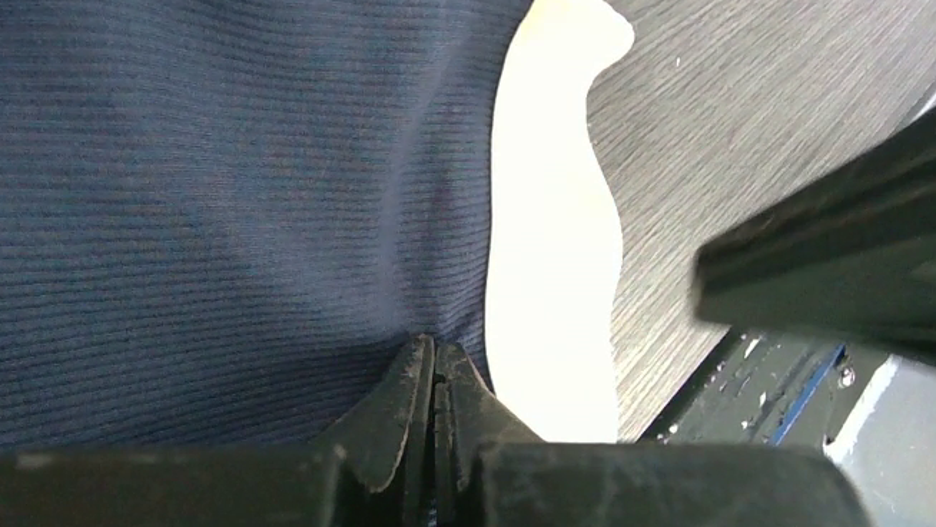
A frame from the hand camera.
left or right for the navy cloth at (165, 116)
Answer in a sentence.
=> I'd say left.
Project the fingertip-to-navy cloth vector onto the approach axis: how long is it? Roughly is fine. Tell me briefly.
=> 7 mm ahead.
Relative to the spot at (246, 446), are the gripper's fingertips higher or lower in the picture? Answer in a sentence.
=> The gripper's fingertips are higher in the picture.
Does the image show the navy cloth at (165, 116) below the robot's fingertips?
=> No.
